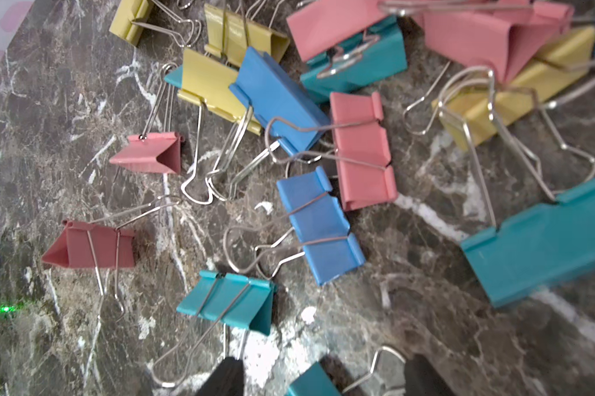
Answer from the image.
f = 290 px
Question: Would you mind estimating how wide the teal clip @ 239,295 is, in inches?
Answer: 1.1

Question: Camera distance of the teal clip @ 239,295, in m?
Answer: 0.155

